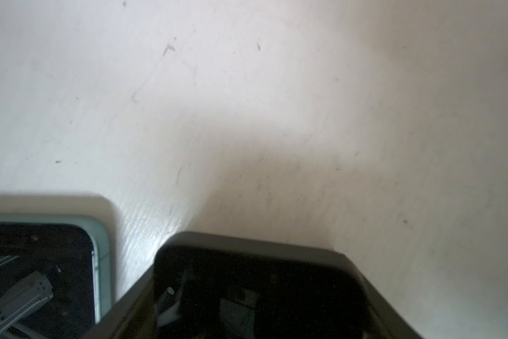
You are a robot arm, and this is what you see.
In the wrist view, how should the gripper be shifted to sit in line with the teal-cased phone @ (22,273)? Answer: 103 millimetres left and 3 millimetres down.
